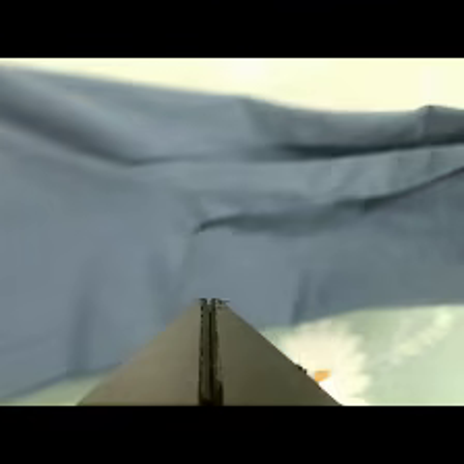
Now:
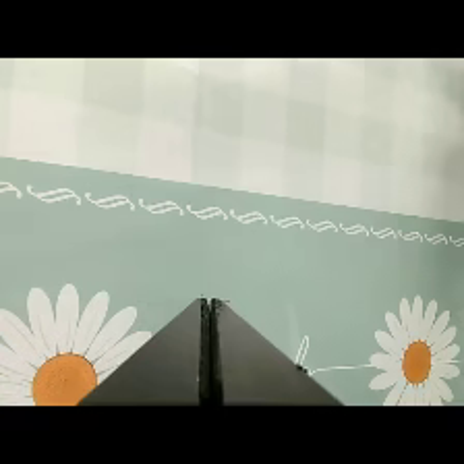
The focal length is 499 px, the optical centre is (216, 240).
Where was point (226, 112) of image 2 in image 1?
out of view
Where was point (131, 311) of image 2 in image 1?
out of view
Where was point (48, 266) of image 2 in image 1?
out of view
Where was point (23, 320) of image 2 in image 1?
out of view
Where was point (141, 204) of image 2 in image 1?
out of view
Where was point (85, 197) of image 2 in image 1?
out of view
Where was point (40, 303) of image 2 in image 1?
out of view
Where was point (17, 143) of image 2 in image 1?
out of view
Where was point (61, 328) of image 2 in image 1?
out of view
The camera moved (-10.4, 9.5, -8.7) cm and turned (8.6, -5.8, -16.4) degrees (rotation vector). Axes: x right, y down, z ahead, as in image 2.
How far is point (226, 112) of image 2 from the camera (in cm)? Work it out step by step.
Same point in image 1: out of view, so can't triangulate
Depth by eye ≈ 35.4 cm
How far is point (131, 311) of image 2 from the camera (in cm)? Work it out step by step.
Same point in image 1: out of view, so can't triangulate
Depth by eye ≈ 31.7 cm
